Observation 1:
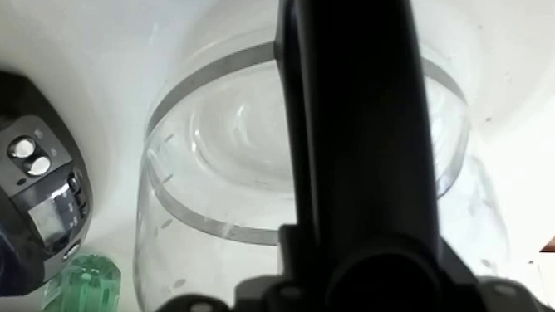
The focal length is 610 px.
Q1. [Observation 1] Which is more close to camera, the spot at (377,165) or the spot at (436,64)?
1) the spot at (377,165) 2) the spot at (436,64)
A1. 1

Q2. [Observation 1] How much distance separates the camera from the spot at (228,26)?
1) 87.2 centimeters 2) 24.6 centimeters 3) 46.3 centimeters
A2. 2

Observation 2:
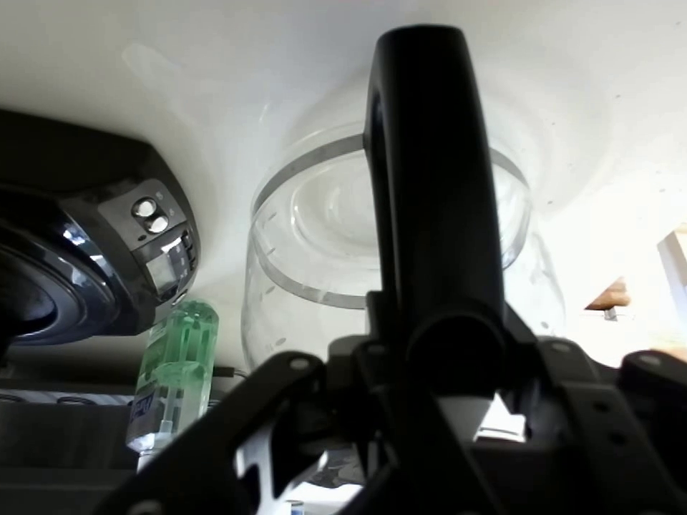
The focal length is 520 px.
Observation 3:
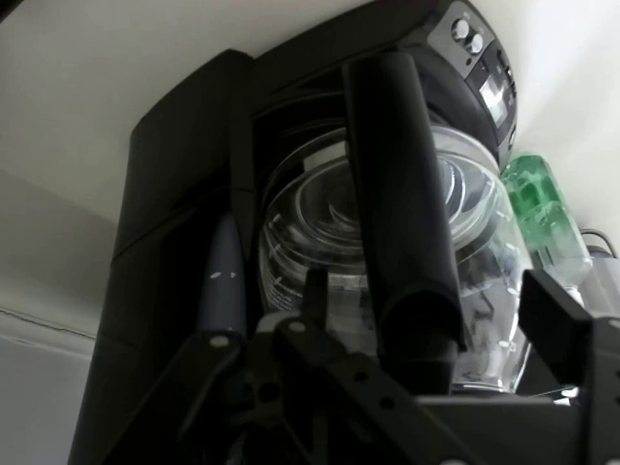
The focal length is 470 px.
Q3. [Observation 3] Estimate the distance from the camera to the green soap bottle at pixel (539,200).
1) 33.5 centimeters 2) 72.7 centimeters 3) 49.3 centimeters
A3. 1

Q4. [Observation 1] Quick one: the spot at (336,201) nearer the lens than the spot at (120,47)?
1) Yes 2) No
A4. 1

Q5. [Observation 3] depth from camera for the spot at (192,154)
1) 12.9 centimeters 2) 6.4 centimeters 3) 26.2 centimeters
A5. 3

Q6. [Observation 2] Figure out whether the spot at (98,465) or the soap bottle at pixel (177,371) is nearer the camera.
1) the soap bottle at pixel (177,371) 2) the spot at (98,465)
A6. 1

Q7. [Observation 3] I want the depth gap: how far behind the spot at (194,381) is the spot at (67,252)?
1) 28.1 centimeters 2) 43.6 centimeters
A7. 1

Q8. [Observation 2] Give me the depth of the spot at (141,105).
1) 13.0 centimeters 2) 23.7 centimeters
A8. 2

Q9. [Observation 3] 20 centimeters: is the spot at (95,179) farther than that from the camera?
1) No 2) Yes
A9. 2

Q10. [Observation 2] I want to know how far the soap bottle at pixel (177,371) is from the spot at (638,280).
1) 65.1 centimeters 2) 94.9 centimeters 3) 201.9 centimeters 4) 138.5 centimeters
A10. 3

